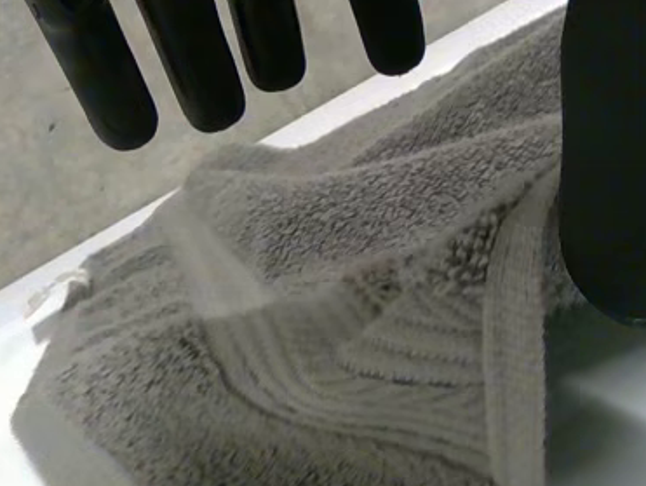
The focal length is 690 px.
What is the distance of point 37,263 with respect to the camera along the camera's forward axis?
608 mm

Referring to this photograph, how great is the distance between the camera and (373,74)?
693mm

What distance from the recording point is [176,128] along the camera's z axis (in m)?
0.631

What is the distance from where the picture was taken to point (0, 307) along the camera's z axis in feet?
1.804

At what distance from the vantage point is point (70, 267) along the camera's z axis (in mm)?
570

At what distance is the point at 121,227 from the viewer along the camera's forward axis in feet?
1.992

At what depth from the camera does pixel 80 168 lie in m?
0.608

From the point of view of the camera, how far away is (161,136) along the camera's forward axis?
2.058 ft

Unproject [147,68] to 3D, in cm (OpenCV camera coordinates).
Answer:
(-15.8, -15.7, 61.4)

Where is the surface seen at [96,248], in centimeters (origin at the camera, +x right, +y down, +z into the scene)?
(-19.0, 0.4, 58.6)

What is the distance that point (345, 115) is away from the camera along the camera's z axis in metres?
0.611
